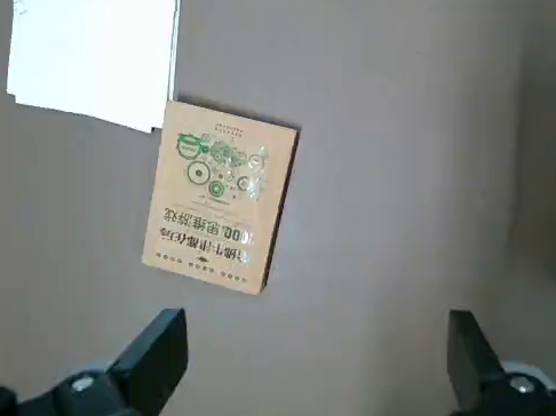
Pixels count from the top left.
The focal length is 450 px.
The horizontal and vertical correction to target the tan book seen at (223, 164) is 15.5cm to the left and 0.9cm up.
